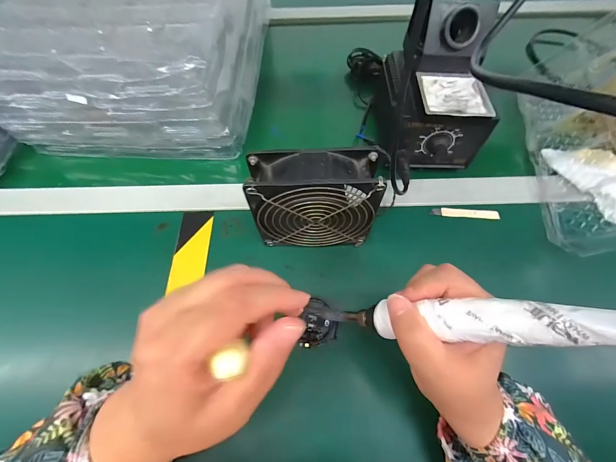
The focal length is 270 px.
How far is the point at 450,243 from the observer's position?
353 mm

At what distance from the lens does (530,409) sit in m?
0.194

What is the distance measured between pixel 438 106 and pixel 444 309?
0.230 metres

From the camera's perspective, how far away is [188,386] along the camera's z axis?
4.53 inches

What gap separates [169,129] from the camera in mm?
343

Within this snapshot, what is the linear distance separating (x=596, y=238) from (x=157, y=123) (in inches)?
20.49

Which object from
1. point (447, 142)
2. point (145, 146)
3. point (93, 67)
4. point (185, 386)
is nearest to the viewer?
point (185, 386)

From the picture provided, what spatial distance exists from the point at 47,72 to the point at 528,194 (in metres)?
0.564

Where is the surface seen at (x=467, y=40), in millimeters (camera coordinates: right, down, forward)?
(170, -202, 288)

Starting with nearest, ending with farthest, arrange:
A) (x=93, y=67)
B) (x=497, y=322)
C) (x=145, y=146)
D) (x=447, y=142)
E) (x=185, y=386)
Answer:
(x=185, y=386)
(x=497, y=322)
(x=93, y=67)
(x=447, y=142)
(x=145, y=146)

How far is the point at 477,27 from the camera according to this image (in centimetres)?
28.0

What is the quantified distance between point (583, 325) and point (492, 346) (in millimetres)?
55

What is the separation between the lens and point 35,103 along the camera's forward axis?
31.7 cm

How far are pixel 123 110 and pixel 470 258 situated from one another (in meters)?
0.469

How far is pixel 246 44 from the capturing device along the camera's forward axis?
412 mm

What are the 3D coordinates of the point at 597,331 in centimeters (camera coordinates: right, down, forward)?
(12.0, 4.2, 11.2)

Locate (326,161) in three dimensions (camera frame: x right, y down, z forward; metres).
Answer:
(0.015, -0.059, 0.229)

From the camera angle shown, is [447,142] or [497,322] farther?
[447,142]

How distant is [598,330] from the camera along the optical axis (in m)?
0.112

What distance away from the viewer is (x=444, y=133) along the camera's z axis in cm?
32.6

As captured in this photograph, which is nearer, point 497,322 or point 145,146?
point 497,322

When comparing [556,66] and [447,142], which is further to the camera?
[556,66]

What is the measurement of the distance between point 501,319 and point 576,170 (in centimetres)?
32.7
